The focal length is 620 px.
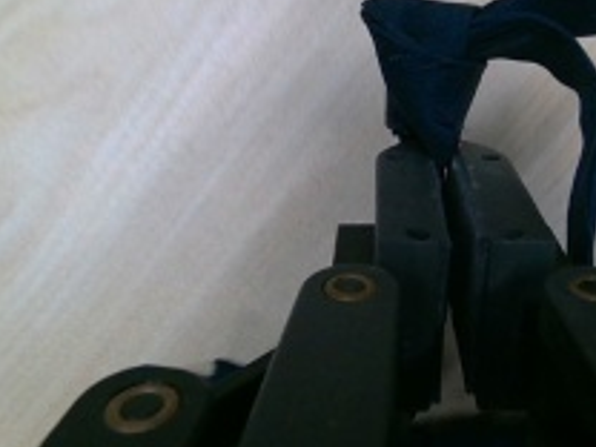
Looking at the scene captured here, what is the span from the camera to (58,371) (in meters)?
0.14

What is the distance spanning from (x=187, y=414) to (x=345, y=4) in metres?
0.09

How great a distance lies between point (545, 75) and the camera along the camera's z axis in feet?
0.39

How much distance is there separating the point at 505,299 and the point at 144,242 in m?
0.08

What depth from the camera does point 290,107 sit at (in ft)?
0.43

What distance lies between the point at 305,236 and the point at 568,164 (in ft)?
0.18

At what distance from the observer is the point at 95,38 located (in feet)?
0.46

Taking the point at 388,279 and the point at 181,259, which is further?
the point at 181,259

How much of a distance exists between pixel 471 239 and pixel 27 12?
112 millimetres

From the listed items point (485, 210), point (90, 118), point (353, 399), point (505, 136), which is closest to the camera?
point (353, 399)

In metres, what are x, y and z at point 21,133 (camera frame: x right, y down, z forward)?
(-0.059, -0.020, 0.144)

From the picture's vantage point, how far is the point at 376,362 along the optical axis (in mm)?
64

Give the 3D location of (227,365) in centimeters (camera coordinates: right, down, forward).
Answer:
(-1.4, 2.9, 13.4)

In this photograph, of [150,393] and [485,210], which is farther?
[485,210]

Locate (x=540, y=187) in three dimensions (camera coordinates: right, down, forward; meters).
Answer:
(0.047, -0.007, 0.116)

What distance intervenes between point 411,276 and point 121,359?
0.08 m

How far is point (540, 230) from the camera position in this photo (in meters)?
0.08

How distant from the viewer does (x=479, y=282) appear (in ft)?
0.27

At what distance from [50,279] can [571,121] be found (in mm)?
115

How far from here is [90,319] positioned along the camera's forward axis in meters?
0.14

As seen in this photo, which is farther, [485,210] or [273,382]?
[485,210]

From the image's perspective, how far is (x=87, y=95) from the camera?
141 mm

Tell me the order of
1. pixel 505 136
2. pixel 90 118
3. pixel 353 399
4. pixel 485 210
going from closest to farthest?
pixel 353 399 < pixel 485 210 < pixel 505 136 < pixel 90 118
